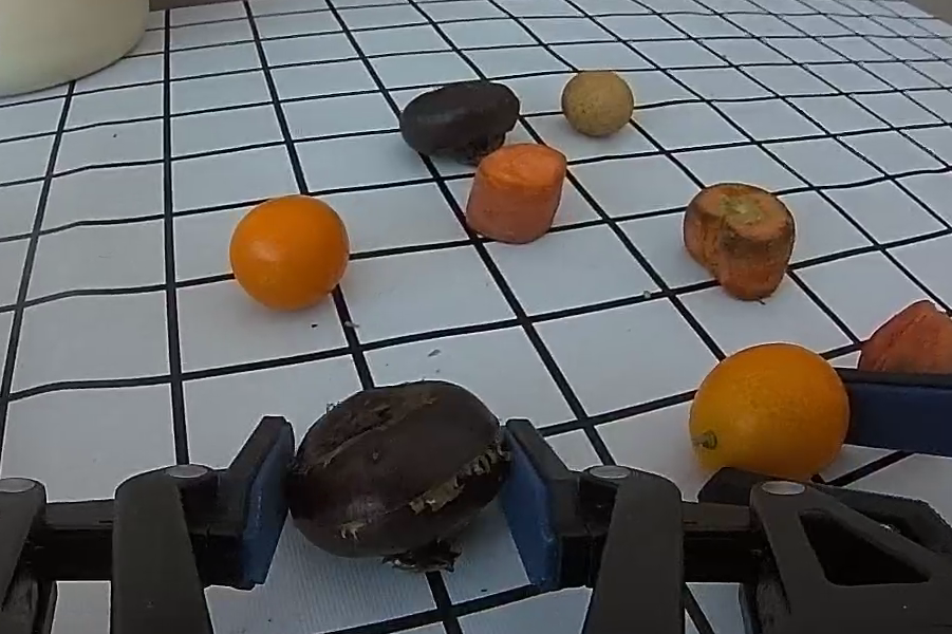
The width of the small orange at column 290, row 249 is 0.032 m.
